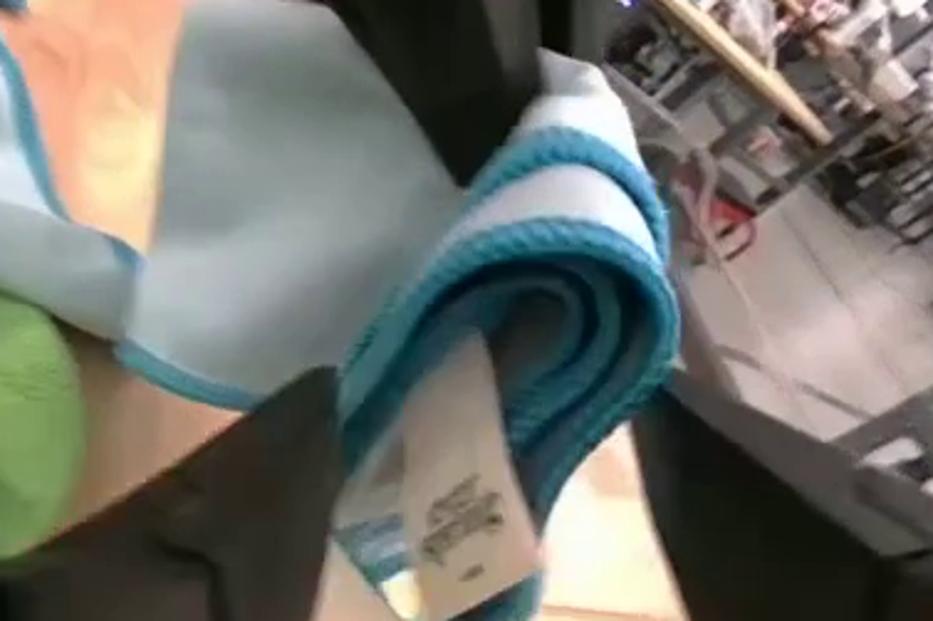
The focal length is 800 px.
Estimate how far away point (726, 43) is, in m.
2.582
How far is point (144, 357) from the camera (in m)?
0.166
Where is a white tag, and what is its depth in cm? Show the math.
Position in the image: (454, 515)
Endpoints: (443, 356), (482, 605)
Size in pixels = √((482 − 443)² + (605 − 356)²) = 252 px
Real size ≈ 3.1 cm
Distance from the camera = focal length × real size ÷ size in pixels = 800 × 3.1 ÷ 252 = 9.8 cm
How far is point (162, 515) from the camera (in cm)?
6.4
